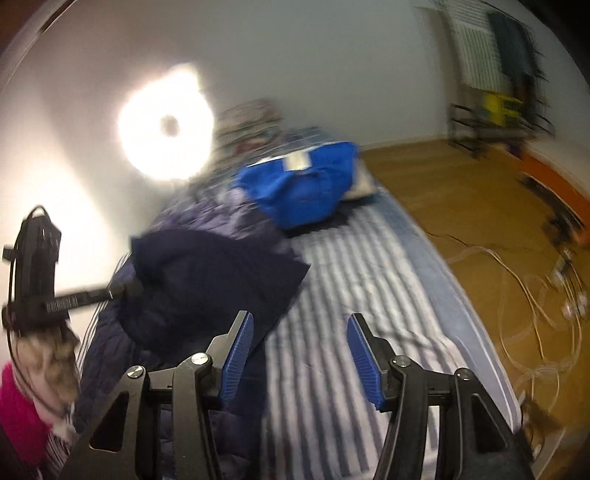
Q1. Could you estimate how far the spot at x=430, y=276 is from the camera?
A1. approximately 32.4 centimeters

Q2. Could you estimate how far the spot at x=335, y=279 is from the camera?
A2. approximately 37.6 centimeters

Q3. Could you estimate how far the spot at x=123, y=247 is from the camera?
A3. approximately 74.5 centimeters

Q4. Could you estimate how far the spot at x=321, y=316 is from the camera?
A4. approximately 33.1 centimeters

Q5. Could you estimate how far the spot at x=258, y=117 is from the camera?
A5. approximately 103.1 centimeters

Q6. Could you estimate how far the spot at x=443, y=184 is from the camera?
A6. approximately 104.0 centimeters

